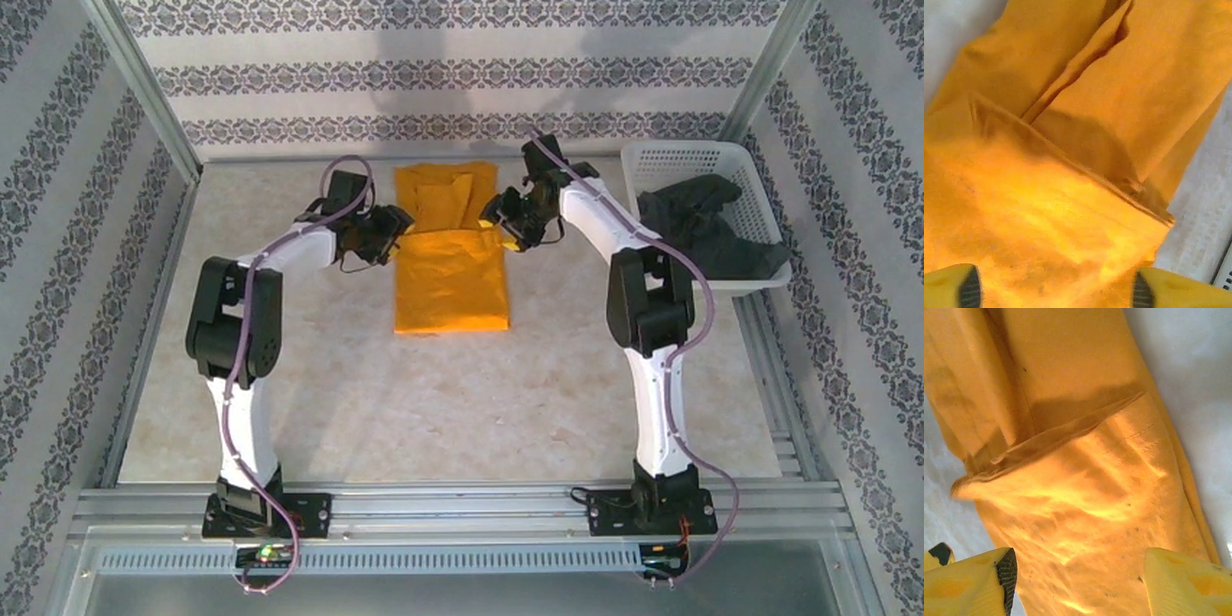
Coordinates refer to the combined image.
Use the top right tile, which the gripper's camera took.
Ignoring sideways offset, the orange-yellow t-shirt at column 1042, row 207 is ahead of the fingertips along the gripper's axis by 2.6 inches.
